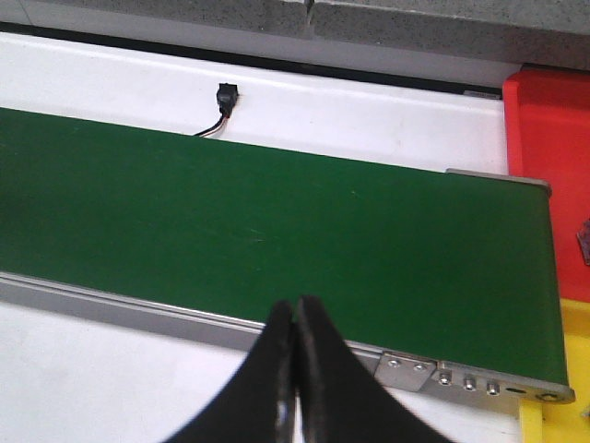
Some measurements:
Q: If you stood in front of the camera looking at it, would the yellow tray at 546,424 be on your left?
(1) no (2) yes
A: (2)
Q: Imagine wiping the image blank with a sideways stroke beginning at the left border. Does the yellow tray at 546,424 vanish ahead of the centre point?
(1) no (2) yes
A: (1)
